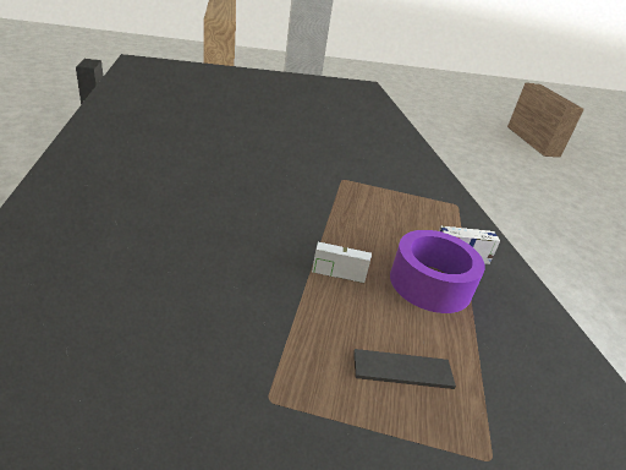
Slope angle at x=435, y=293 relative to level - 90°
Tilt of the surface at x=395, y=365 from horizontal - 0°
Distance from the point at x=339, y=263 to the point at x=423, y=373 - 163 mm
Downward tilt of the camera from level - 34°
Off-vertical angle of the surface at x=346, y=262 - 1°
